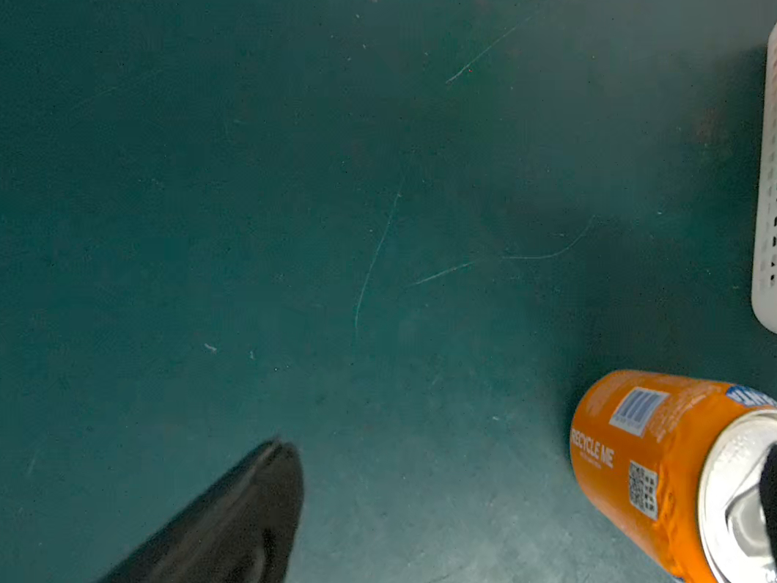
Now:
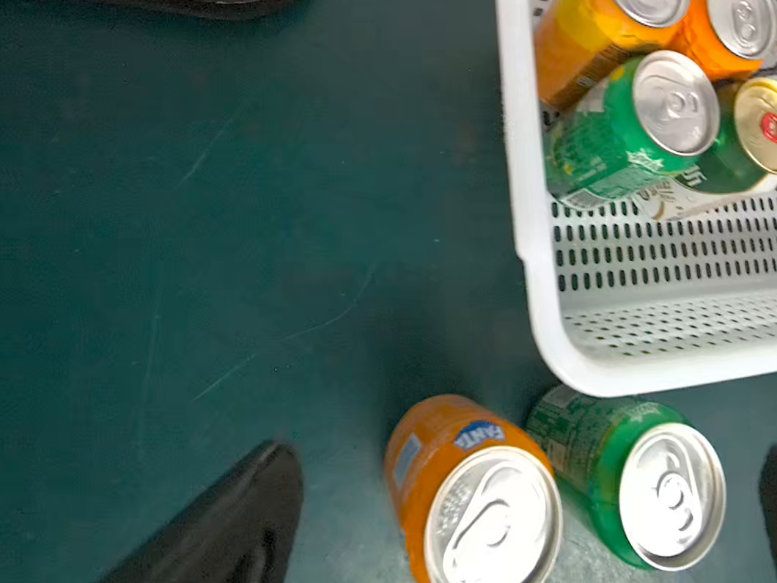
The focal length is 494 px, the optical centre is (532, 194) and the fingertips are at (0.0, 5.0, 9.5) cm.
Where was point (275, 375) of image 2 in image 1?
[485, 289]
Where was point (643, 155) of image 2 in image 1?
out of view
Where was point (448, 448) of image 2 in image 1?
[720, 398]
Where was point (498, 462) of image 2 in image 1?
out of view
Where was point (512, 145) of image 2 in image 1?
out of view
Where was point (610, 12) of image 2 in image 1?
out of view
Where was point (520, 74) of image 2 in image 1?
out of view
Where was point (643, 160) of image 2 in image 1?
out of view
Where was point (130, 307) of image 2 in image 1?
[380, 179]
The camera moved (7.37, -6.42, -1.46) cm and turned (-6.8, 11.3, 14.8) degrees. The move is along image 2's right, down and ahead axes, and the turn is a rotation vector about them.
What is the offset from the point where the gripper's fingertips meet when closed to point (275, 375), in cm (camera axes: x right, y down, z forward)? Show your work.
Match in image 1: (485, 289)
Lens distortion: small
With the camera's turn undone = (485, 289) rotated by (6.8, -11.3, -14.8) degrees = (405, 254)
Disparity in x = 405 - 275 = 130 px
Pixels from centre = 405 - 532 = -127 px
Depth = (focal length · move right - pixels from centre · move ahead) / disparity = (494 · 7.37 - (-127) · (-1.46)) / 130 = (3640.78 - 185.42) / 130 = 3455.36 / 130 = 26.6 cm
Right of the camera ≈ -13.9 cm
Down from the camera ≈ 9.1 cm
From the fingertips = (right, down, depth) - fingertips = (-13.9, 9.1, 26.6) - (0.0, 5.0, 9.5) = (-13.9, 4.1, 17.1) cm
Between the fingers? no
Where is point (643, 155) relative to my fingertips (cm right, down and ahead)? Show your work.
Match in image 1: out of view, so can't triangulate
Estimated depth ≈ 25.0 cm
Right of the camera = (x - centre x) · depth / focal length = (643 - 532) · 25.0 / 494 = 5.6 cm
Down from the camera = (y - centre y) · depth / focal length = (155 - 194) · 25.0 / 494 = -2.0 cm
From the fingertips = (right, down, depth) - fingertips = (5.6, -2.0, 25.0) - (0.0, 5.0, 9.5) = (5.6, -7.0, 15.5) cm
Between the fingers? no
